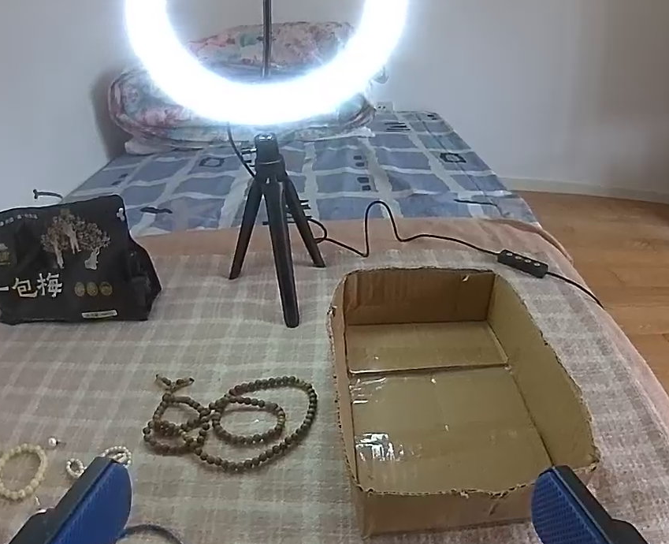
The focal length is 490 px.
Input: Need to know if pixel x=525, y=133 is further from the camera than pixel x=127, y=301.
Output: Yes
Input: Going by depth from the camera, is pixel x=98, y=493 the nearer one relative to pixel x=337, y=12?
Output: Yes
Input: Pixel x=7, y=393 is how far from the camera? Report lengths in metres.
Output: Approx. 0.41 m
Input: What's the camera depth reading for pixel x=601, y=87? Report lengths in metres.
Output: Approx. 1.63 m
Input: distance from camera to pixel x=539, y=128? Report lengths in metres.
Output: Approx. 1.74 m
